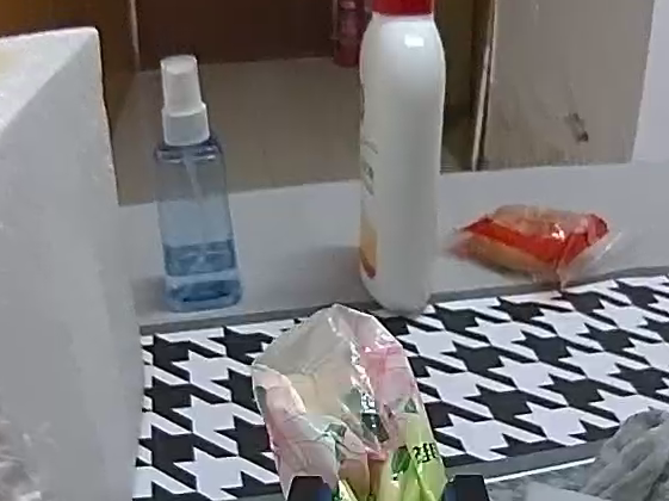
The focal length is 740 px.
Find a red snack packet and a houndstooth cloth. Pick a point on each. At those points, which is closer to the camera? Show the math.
Red snack packet: at (533, 237), depth ≈ 40.5 cm
Houndstooth cloth: at (618, 360), depth ≈ 34.7 cm
Compare the depths: 34.7 < 40.5
Closer: houndstooth cloth
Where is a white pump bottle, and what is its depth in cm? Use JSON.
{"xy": [401, 144], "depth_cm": 32.8}
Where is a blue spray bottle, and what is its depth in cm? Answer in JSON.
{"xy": [194, 205], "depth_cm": 35.2}
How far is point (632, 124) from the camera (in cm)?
140.8
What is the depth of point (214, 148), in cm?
34.6
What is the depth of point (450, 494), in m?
0.111
